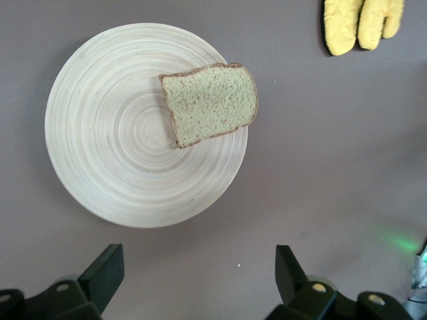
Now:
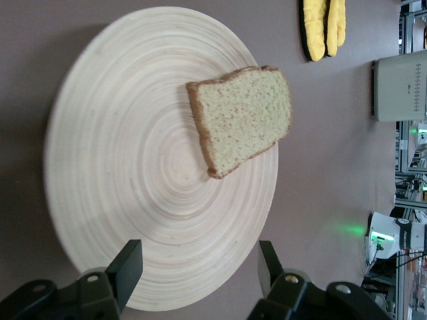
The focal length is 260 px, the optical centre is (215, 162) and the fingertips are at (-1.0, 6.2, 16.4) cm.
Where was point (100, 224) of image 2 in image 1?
[80, 158]
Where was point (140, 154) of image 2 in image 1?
[117, 121]
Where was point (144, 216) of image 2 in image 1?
[115, 162]
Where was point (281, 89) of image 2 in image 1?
[245, 83]
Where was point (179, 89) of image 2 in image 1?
[153, 79]
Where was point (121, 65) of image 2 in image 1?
[100, 63]
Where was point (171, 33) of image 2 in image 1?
[141, 40]
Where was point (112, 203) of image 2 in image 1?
[91, 148]
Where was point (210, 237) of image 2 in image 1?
[171, 190]
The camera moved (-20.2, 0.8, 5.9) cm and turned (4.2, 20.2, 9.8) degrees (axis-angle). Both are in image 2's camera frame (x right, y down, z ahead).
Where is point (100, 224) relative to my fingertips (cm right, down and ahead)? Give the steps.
In image 1: (80, 158)
Lens distortion: small
With the camera's turn undone = (80, 158) rotated by (-4.2, -20.2, -9.8) degrees = (-67, 219)
Parallax in x = -67 - 100 = -167 px
Pixels from centre = -67 - 215 = -282 px
Depth = (focal length × move right - pixels from centre × move ahead) / parallax = (260 × (-20.2) - (-282) × 5.9) / (-167) = (-5252 - (-1663.8)) / (-167) = -3588.2 / (-167) = 21.5 cm
Right of the camera = (x - centre x) × depth / focal length = (100 - 215) × 21.5 / 260 = -9.5 cm
Down from the camera = (y - centre y) × depth / focal length = (224 - 162) × 21.5 / 260 = 5.1 cm
From the fingertips = (right, down, depth) - fingertips = (-9.5, 5.1, 21.5) - (-1.0, 6.2, 16.4) = (-8.5, -1.1, 5.1) cm
Between the fingers? no
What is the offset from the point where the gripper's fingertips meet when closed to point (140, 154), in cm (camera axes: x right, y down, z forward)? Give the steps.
In image 1: (117, 121)
Lens distortion: small
With the camera's turn undone = (117, 121) rotated by (-4.2, -20.2, -9.8) degrees = (-14, 163)
Parallax in x = -14 - 140 = -154 px
Pixels from centre = -14 - 215 = -229 px
Depth = (focal length × move right - pixels from centre × move ahead) / parallax = (260 × (-20.2) - (-229) × 5.9) / (-154) = (-5252 - (-1351.1)) / (-154) = -3900.9 / (-154) = 25.3 cm
Right of the camera = (x - centre x) × depth / focal length = (140 - 215) × 25.3 / 260 = -7.3 cm
Down from the camera = (y - centre y) × depth / focal length = (154 - 162) × 25.3 / 260 = -0.8 cm
From the fingertips = (right, down, depth) - fingertips = (-7.3, -0.8, 25.3) - (-1.0, 6.2, 16.4) = (-6.3, -7.0, 8.9) cm
Between the fingers? no
